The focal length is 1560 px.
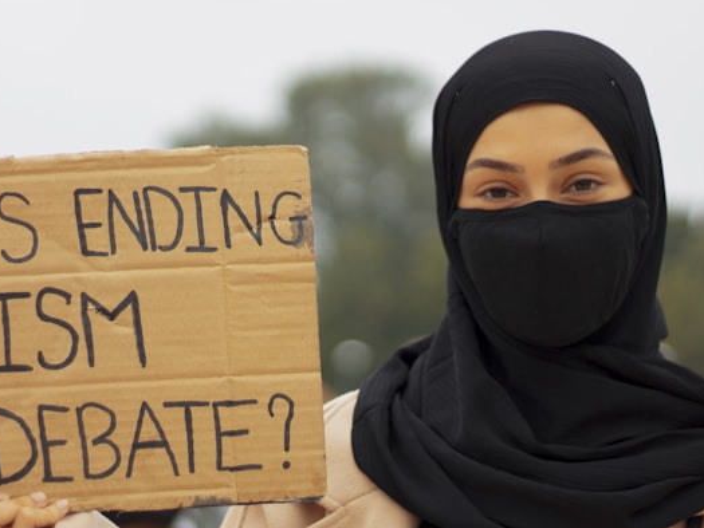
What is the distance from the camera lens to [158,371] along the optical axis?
6.93 ft

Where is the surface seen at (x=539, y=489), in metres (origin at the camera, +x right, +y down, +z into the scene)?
(0.26, 0.32, 2.20)

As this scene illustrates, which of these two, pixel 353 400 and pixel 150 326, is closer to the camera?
pixel 150 326

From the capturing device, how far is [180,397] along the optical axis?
210 centimetres

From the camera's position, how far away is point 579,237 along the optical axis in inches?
87.7

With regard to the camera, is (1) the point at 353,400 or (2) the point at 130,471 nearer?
(2) the point at 130,471

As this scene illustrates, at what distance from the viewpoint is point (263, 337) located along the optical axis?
2.13 meters

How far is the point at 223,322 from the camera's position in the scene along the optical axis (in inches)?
83.6

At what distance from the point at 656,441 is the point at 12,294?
94 centimetres

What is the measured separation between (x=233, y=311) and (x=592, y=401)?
56 cm

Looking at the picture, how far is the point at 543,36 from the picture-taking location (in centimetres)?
236

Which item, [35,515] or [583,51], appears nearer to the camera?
[35,515]

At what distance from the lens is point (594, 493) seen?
7.23 ft

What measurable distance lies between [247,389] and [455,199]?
1.63 ft

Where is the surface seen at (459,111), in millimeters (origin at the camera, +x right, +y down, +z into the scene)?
(160, -228, 2351)

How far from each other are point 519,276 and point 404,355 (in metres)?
0.37

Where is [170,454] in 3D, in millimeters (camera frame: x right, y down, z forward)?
(-245, 258, 2097)

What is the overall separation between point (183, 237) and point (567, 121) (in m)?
0.58

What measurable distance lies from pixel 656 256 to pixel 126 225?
0.83 m

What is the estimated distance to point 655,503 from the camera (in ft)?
7.27

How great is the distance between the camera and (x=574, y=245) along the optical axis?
2225 mm
